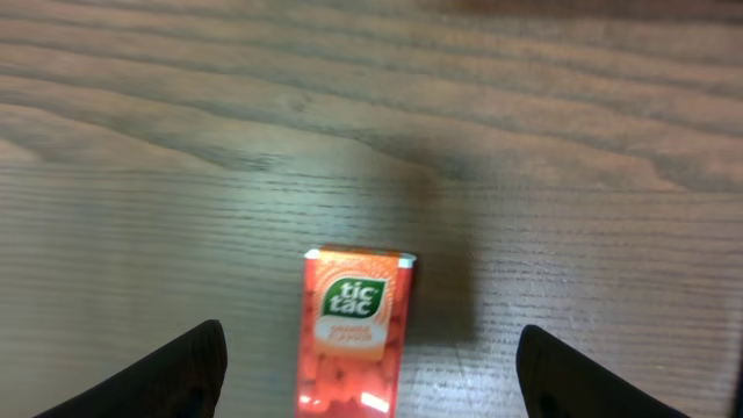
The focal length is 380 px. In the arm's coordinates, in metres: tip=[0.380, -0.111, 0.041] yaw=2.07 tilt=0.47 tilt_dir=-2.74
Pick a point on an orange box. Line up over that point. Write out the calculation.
Orange box: pixel (356, 279)
Going straight down, the gripper lands at: (365, 311)
Offset right in the picture: about -0.004 m
Offset up in the picture: about 0.011 m
Picture right, in the arm's axes = (cos(yaw), sin(yaw)) = (cos(2.07), sin(2.07)) = (-0.479, 0.878)
Picture up, in the arm's axes = (-sin(yaw), cos(yaw)) = (-0.878, -0.479)
Move = offset right * picture right + offset up * picture up = -0.004 * (-0.479, 0.878) + 0.011 * (-0.878, -0.479) = (-0.008, -0.009) m
New position = tip + move = (0.380, -0.111) + (-0.008, -0.009) = (0.372, -0.120) m
Length of the move = sqrt((-0.008)^2 + (-0.009)^2) = 0.012 m
Lined up already (within 0.02 m)? 0.012 < 0.02, so yes
